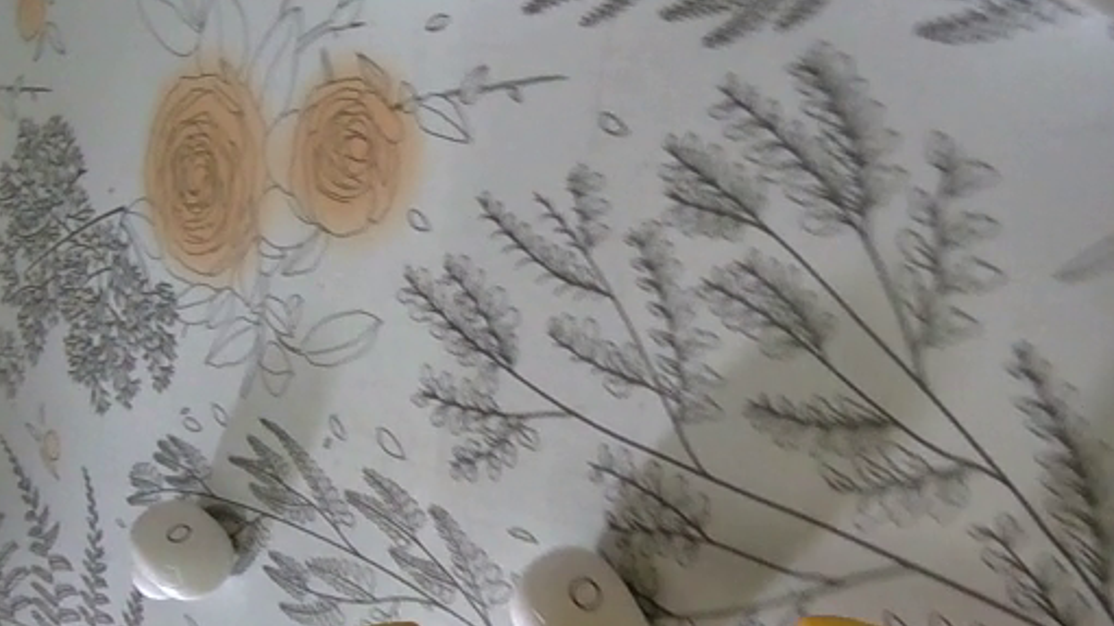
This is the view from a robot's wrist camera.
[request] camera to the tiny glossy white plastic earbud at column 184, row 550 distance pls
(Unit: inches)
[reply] 6.2
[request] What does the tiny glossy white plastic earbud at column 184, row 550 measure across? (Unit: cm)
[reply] 1.8
